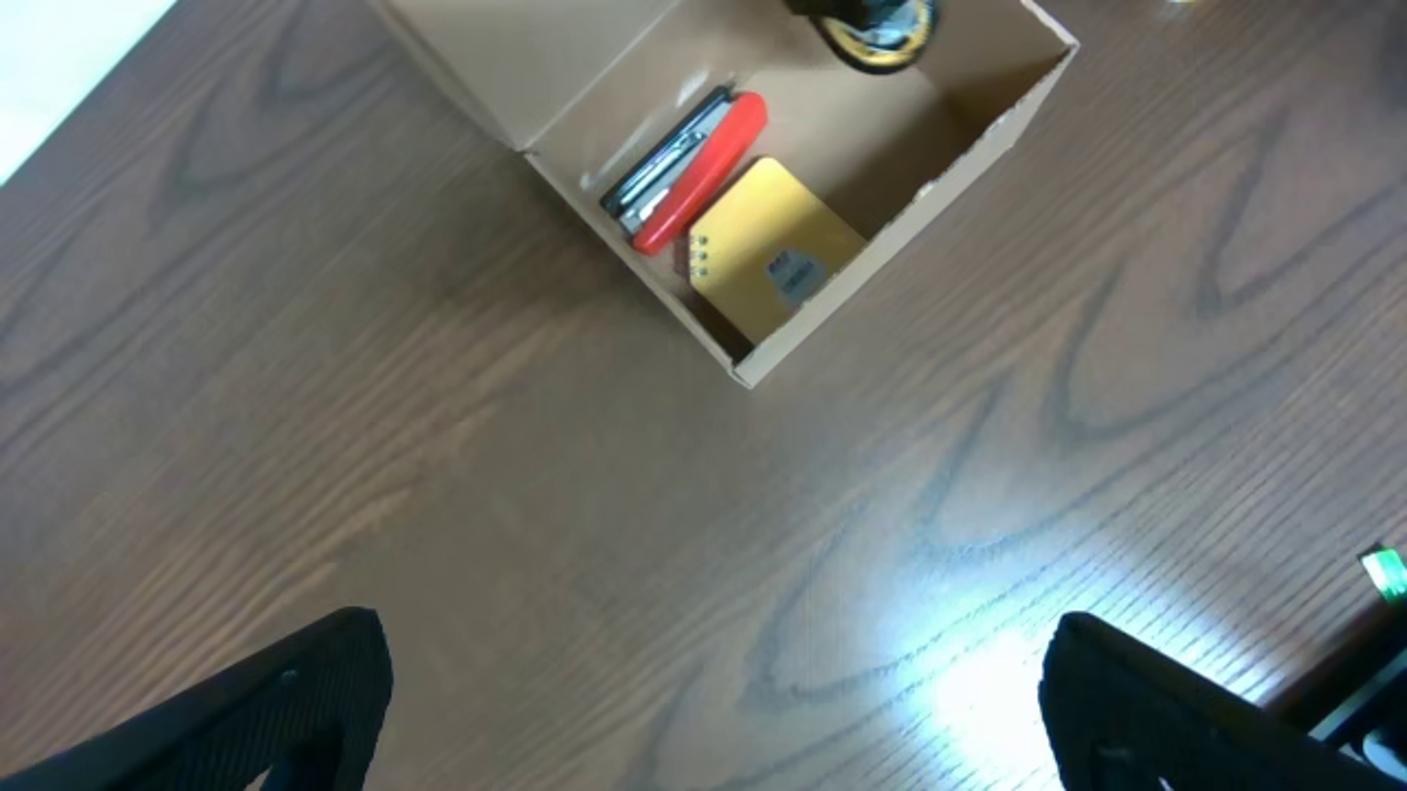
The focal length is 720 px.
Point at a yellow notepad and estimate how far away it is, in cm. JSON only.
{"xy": [774, 242], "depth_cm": 37.9}
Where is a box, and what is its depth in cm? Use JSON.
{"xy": [579, 75], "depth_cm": 30.6}
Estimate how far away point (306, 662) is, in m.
0.08
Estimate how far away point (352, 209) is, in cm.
43.3
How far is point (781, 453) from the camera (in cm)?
38.6
